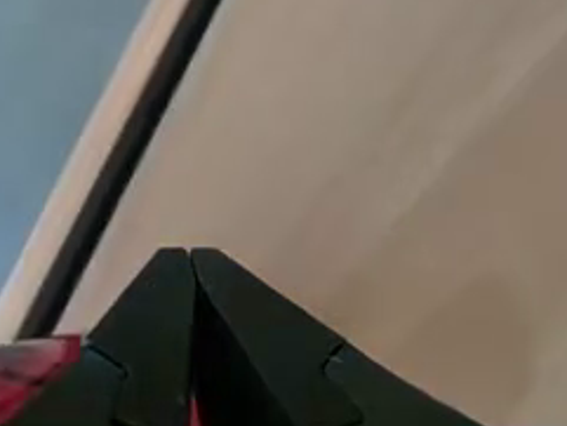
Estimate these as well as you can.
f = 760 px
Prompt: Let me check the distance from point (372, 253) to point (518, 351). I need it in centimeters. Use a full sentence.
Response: Point (372, 253) and point (518, 351) are 3.4 cm apart.

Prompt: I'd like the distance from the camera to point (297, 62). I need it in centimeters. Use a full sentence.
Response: Point (297, 62) sits 18.6 cm from the camera.

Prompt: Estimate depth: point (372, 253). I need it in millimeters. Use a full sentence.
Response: Relative to the camera, point (372, 253) sits at a depth of 178 mm.

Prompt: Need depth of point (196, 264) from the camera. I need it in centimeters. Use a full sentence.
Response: Looking through the camera, point (196, 264) is about 10.0 cm away.

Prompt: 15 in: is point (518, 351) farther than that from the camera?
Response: no

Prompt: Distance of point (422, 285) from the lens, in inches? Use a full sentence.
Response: The camera is separated from point (422, 285) by 6.9 in.

